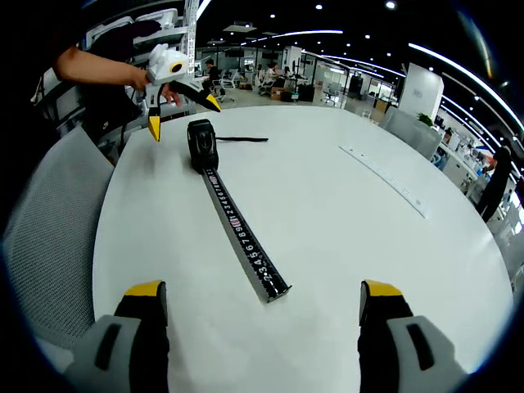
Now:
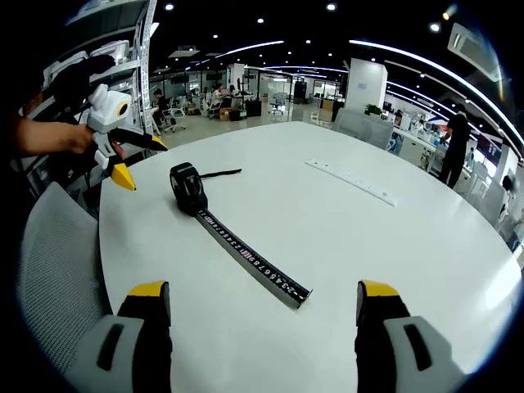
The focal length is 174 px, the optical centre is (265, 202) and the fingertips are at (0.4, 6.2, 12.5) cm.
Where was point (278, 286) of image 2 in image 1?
[255, 268]
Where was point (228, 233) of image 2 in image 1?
[226, 196]
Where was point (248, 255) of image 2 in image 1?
[237, 223]
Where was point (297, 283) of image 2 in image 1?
[277, 272]
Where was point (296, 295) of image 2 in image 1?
[270, 286]
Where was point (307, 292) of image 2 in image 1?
[285, 287]
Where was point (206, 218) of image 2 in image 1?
[211, 177]
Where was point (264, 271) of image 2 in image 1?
[246, 246]
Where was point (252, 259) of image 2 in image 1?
[239, 230]
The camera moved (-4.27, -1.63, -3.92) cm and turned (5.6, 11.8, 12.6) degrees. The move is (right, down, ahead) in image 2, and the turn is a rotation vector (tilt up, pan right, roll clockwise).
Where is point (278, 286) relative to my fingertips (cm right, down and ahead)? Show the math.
Match in image 1: (255, 268)
Lens distortion: small
With the camera's turn undone = (255, 268) rotated by (-5.6, -11.8, -12.6) degrees = (235, 295)
Shift in x = 235 - 278 = -43 px
Pixels from centre = 235 - 265 = -30 px
Depth = (focal length * move right - pixels from centre * move ahead) / shift = (174 * (-4.27) - (-30) * (-3.92)) / (-43) = (-742.98 - 117.6) / (-43) = -860.58 / (-43) = 20.0 cm
Right of the camera: about 1.7 cm
Down from the camera: about 10.6 cm
Offset = (right, down, depth) - fingertips = (1.7, 10.6, 20.0) - (0.4, 6.2, 12.5) = (1.3, 4.4, 7.5) cm
Between the fingers? no
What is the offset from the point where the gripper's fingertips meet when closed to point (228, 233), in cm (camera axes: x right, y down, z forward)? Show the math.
Match in image 1: (226, 196)
Lens distortion: small
With the camera's turn undone = (226, 196) rotated by (-5.6, -11.8, -12.6) degrees = (188, 227)
Shift in x = 188 - 228 = -40 px
Pixels from centre = 188 - 265 = -77 px
Depth = (focal length * move right - pixels from centre * move ahead) / shift = (174 * (-4.27) - (-77) * (-3.92)) / (-40) = (-742.98 - 301.84) / (-40) = -1044.82 / (-40) = 26.1 cm
Right of the camera: about -5.6 cm
Down from the camera: about 4.8 cm
Offset = (right, down, depth) - fingertips = (-5.6, 4.8, 26.1) - (0.4, 6.2, 12.5) = (-6.0, -1.4, 13.6) cm
Between the fingers? no
